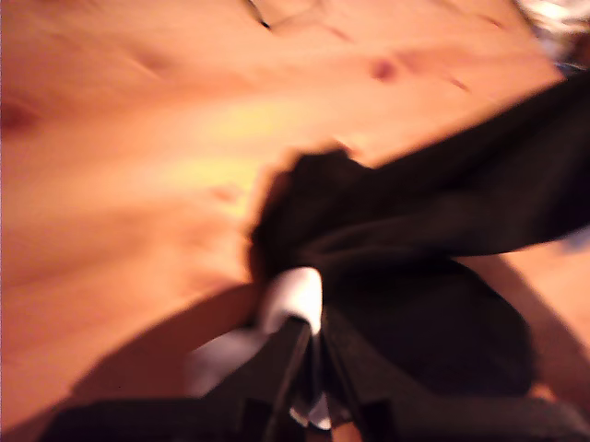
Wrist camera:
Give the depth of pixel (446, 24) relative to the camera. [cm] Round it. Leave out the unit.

61

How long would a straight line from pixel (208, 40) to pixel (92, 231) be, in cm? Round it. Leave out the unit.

26

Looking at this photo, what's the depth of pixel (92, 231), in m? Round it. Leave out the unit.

0.36

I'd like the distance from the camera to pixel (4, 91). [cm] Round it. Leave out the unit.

38

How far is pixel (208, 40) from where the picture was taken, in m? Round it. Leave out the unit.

0.47

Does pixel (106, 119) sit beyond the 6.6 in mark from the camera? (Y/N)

Y

